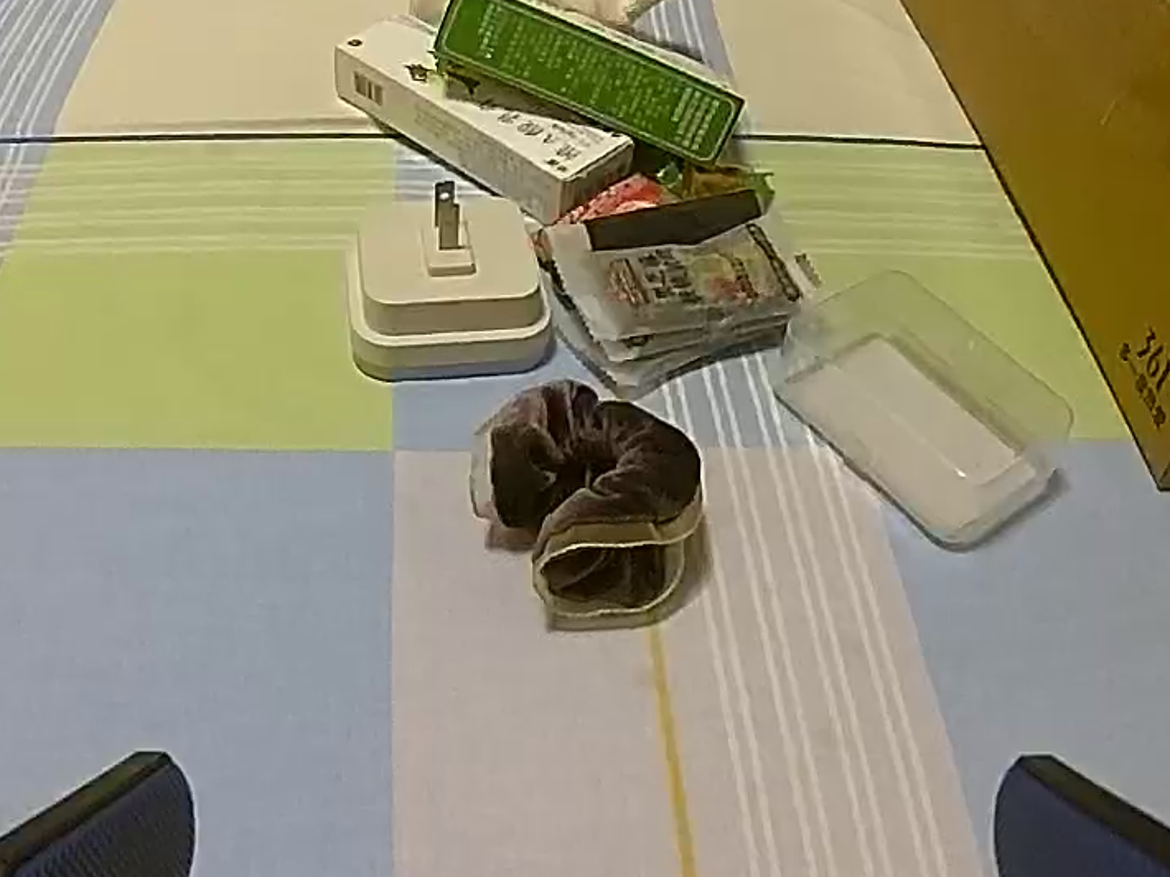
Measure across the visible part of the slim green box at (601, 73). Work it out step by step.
True span ≈ 11.4 cm
Endpoints: (444, 16), (735, 123)
Span in pixels = √((735 − 444)² + (123 − 16)²) = 310 px
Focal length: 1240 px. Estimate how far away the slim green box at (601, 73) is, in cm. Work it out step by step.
Depth = focal length × true span ÷ span in pixels = 1240 × 11.4 ÷ 310 = 45.6 cm
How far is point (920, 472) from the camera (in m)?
0.378
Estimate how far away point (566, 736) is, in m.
0.308
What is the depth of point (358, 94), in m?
0.476
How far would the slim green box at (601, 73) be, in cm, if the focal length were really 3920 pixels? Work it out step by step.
Depth = focal length × true span ÷ span in pixels = 3920 × 11.4 ÷ 310 = 144.2 cm
